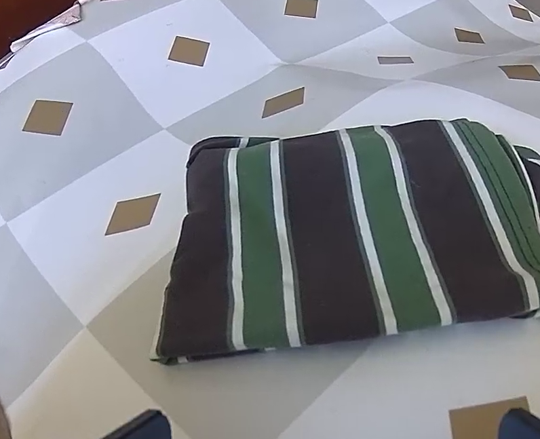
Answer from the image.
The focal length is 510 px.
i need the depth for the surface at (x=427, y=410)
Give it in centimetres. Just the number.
23.0

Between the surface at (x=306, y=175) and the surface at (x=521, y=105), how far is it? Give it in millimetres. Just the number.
241

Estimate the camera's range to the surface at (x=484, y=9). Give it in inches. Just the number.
30.1

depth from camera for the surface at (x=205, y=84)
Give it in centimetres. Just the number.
57.6

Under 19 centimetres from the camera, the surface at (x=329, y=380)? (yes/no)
No

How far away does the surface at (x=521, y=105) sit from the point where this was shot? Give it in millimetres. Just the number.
425

